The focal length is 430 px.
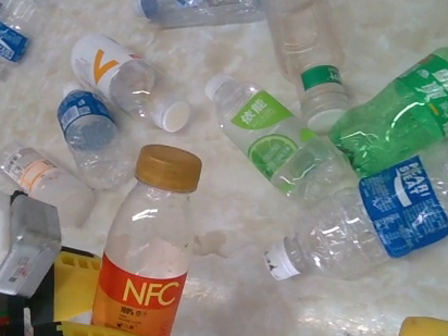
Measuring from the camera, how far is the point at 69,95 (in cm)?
52.4

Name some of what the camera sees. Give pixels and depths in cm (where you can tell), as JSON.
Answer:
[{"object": "small blue-labelled bottle", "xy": [85, 124], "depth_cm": 50.5}, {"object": "orange-labelled NFC bottle", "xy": [150, 276], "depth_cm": 25.9}, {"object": "green bottle", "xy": [408, 106], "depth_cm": 33.4}, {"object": "white-and-orange-labelled bottle", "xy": [110, 67], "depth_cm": 49.1}, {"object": "green-labelled clear bottle", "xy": [267, 129]}, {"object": "blue-labelled clear bottle", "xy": [381, 209]}]

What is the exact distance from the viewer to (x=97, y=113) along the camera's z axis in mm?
507

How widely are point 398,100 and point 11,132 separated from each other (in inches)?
22.46

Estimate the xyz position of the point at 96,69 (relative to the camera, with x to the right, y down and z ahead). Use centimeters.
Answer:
(-15.2, -11.8, 50.1)

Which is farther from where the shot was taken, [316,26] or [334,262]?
[316,26]

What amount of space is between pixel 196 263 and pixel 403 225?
8.17 inches

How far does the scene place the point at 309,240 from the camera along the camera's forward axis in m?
0.350

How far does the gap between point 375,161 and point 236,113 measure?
13.2 cm

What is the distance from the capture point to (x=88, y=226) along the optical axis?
0.521 metres

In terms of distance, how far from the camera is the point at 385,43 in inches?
16.60

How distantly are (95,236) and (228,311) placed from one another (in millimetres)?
200

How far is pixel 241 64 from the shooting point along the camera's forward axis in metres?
0.492

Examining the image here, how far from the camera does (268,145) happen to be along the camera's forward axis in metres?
0.378

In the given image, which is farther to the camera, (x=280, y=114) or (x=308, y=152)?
(x=280, y=114)

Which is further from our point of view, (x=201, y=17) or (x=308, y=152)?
(x=201, y=17)

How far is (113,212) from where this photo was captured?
0.510 meters

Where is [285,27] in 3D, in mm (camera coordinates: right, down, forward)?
(59, -136, 424)
